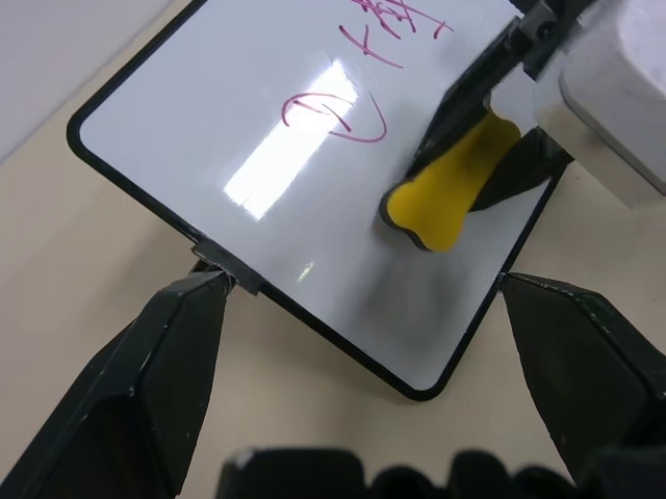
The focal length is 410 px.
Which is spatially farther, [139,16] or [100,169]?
[139,16]

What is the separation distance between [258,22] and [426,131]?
0.085m

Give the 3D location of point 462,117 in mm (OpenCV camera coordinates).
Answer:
(52, -53, 164)

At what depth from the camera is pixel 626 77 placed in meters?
0.083

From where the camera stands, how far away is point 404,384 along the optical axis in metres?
0.169

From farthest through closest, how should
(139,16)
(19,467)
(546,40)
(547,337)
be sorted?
1. (139,16)
2. (546,40)
3. (547,337)
4. (19,467)

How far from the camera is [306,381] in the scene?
18.6cm

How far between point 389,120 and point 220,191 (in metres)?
0.080

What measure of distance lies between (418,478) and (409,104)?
0.162 meters

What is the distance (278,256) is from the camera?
162mm

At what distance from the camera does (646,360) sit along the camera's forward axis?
0.063 m

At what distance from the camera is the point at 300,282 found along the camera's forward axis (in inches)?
6.45

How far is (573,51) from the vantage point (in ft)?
0.306

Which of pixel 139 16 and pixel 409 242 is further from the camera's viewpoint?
pixel 139 16

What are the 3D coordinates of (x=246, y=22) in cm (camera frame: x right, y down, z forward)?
(-3.6, -9.4, 16.7)

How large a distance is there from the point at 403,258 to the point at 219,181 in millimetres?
81

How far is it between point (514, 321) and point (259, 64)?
13.7 cm

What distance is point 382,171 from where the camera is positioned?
0.177 meters

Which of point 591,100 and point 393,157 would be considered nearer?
point 591,100

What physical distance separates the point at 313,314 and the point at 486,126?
0.109 meters

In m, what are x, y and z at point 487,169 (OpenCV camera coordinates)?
(0.066, -0.035, 0.175)

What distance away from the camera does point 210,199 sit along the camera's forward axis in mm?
157

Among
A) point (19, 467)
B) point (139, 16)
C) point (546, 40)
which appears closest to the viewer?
point (19, 467)
